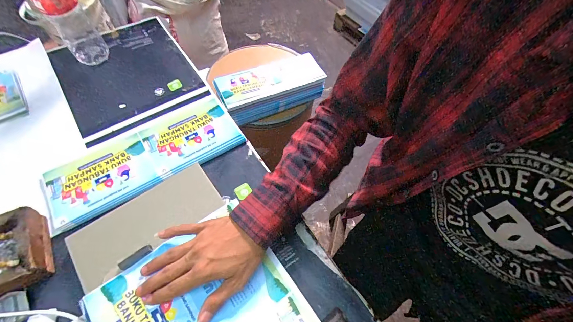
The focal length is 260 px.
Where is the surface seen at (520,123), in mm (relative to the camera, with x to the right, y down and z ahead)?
(212, -34, 234)

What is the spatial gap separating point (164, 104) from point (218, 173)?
0.186 metres

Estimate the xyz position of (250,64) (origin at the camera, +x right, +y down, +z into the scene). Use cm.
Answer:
(-14.3, -38.3, 102.4)

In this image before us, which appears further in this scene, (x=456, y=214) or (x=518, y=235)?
(x=456, y=214)

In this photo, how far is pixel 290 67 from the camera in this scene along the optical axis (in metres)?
0.769

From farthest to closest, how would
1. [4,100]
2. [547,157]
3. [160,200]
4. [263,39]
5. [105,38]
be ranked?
[263,39] → [105,38] → [4,100] → [160,200] → [547,157]

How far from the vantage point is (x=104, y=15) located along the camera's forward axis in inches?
31.14

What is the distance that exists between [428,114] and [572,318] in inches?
10.52

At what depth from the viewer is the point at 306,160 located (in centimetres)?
35.3

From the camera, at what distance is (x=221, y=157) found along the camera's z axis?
0.453 metres

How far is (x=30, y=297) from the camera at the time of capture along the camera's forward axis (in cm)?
33.9

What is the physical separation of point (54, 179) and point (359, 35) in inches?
78.63

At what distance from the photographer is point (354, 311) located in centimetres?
35.4

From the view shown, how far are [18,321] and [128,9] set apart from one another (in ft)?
3.953

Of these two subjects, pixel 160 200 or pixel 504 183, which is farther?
pixel 160 200

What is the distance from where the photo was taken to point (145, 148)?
447 mm

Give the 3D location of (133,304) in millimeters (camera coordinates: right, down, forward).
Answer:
(-190, 179, 321)

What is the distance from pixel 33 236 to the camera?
0.343 metres

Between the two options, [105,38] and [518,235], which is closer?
[518,235]

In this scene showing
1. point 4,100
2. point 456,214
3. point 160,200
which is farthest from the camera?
point 4,100

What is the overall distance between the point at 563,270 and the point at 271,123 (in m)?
0.674

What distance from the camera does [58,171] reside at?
41.9 cm

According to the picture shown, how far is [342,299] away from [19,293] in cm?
42.6
